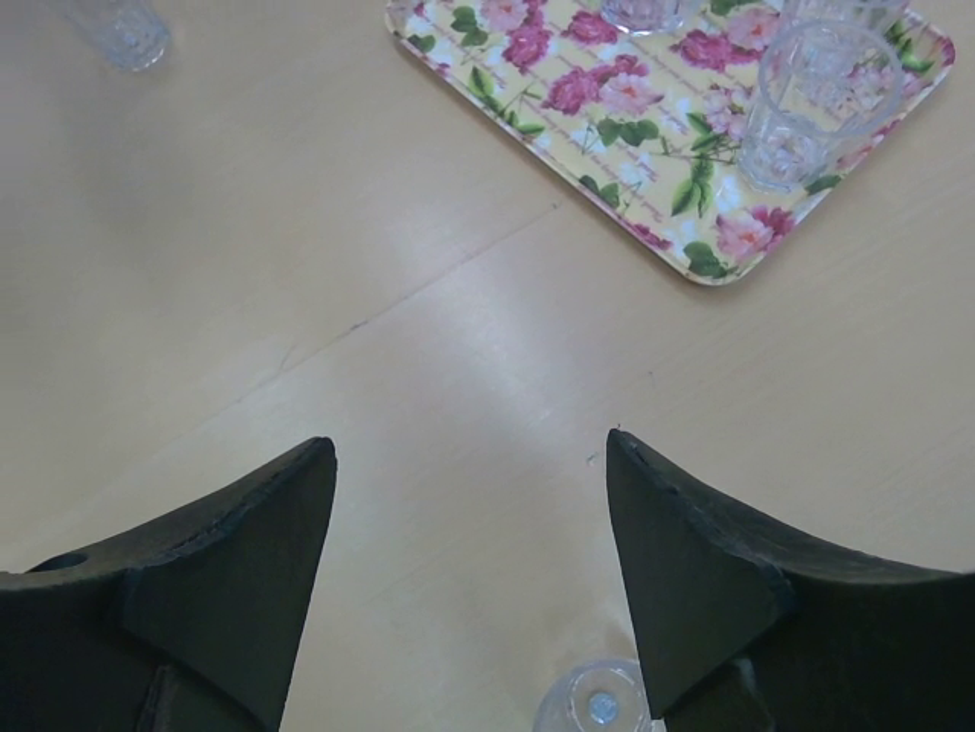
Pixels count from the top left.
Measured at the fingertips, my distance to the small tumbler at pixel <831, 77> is 35.2 centimeters.
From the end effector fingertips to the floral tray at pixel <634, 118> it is 29.4 centimeters.
